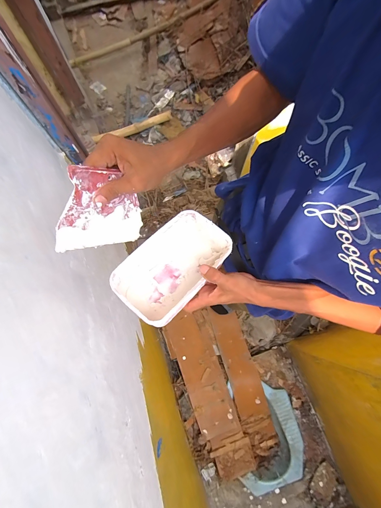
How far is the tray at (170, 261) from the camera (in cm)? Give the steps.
Opposite edges: (212, 222), (129, 309)
Physical size ≈ 20.2 cm
Size in the image = √((212 − 129)² + (309 − 222)²) = 120 px
Focal length ≈ 240 px
Distance = focal length × physical size ÷ size in the image = 240 × 20.2 ÷ 120 = 40.4 cm
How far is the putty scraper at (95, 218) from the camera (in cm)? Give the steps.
Opposite edges: (81, 165), (81, 249)
Physical size ≈ 11.2 cm
Size in the image = 249 − 165 = 84 px
Distance = focal length × physical size ÷ size in the image = 240 × 11.2 ÷ 84 = 32.0 cm
